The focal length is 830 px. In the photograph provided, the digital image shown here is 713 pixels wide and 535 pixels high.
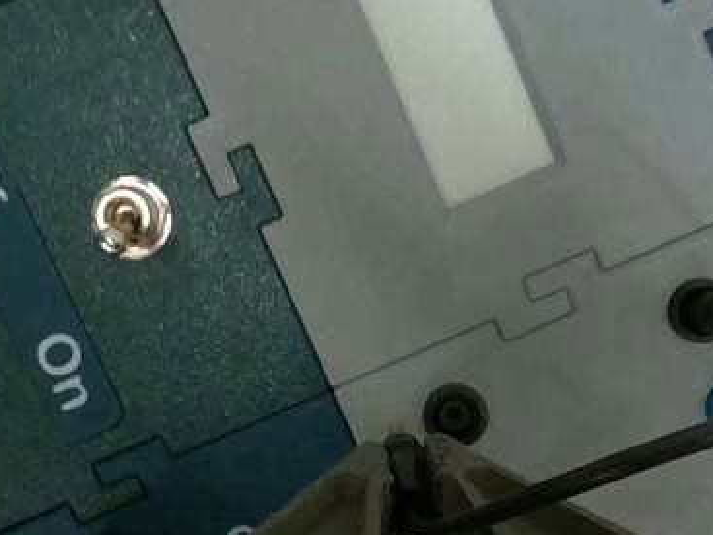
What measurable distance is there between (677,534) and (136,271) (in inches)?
5.12

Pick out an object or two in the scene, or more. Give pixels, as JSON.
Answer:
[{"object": "black wire", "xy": [708, 430]}]

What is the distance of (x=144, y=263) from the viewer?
0.570 feet

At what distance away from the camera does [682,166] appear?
0.17 m

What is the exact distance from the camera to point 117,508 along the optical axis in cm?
17.6

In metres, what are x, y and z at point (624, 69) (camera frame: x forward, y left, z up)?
(0.172, -0.055, 0.041)

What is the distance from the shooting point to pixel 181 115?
17.2 cm

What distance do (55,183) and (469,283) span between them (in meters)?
0.09

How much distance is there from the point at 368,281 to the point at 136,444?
61 millimetres

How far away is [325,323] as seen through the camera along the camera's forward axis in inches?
6.87

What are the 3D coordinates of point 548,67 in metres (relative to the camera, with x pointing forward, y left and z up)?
(0.172, -0.040, 0.041)

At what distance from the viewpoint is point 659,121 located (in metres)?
0.17

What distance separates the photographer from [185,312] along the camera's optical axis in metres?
0.17

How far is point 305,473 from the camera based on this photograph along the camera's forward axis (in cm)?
17.6

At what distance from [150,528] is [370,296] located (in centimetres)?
6.9
